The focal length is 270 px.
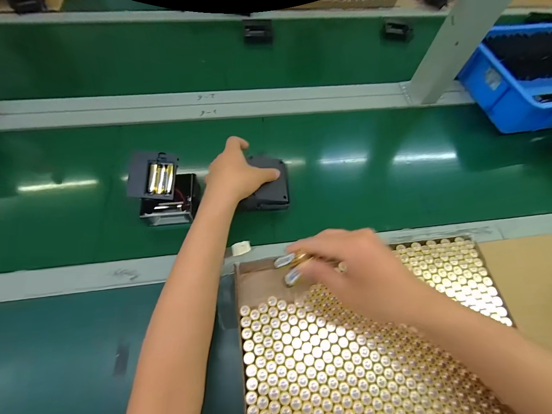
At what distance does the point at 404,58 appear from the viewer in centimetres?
82.4

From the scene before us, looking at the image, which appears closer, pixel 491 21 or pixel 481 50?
pixel 491 21

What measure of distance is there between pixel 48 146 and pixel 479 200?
3.848ft

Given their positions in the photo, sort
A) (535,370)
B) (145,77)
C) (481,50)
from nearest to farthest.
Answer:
(535,370) → (481,50) → (145,77)

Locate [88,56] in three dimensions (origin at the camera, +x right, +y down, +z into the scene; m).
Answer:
(-0.805, -0.645, 1.138)

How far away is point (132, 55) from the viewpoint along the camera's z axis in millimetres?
1261

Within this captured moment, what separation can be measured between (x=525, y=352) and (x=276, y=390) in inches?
10.49

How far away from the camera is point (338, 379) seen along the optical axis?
0.33 m

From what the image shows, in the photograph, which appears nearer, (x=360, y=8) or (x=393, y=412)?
(x=393, y=412)

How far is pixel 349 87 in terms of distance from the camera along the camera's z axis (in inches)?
27.15

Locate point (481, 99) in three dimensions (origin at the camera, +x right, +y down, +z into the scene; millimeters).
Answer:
(484, -254, 626)

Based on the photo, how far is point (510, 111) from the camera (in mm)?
568

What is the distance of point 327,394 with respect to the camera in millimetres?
324

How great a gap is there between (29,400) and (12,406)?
0.02 m

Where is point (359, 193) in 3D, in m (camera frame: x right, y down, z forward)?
(0.302, -0.047, 0.961)

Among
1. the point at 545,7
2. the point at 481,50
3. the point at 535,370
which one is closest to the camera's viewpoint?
the point at 535,370

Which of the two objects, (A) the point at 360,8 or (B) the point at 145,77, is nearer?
(A) the point at 360,8

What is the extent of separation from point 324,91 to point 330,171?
0.35 meters

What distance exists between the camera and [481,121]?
0.70 m

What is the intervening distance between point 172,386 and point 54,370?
26.4 centimetres

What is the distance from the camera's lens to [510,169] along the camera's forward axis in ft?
2.27

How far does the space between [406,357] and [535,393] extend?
12.0 centimetres

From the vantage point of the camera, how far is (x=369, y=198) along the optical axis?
94.7cm
